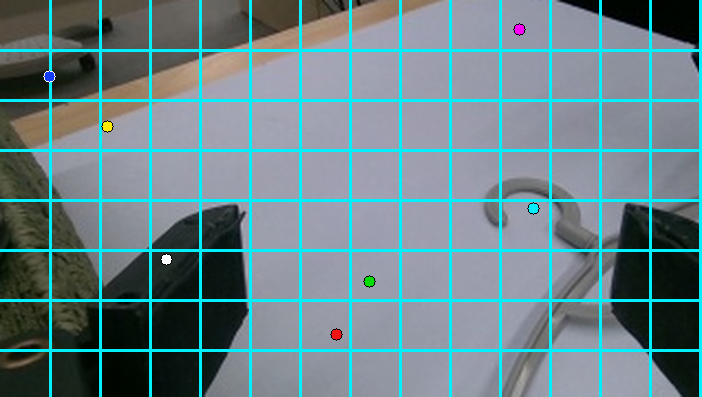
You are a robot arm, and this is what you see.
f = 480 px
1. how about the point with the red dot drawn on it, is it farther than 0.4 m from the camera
no
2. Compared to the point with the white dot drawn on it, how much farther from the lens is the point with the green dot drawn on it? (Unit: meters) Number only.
0.213
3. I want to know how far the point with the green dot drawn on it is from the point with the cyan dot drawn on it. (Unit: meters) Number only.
0.132
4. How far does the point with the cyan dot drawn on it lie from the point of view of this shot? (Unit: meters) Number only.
0.333
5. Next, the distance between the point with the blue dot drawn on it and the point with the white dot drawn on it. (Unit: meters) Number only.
1.979
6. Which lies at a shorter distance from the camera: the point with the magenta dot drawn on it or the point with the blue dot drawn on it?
point with the magenta dot drawn on it
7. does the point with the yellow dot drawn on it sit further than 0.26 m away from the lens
yes
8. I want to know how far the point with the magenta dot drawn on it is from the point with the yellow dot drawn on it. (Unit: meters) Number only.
0.448
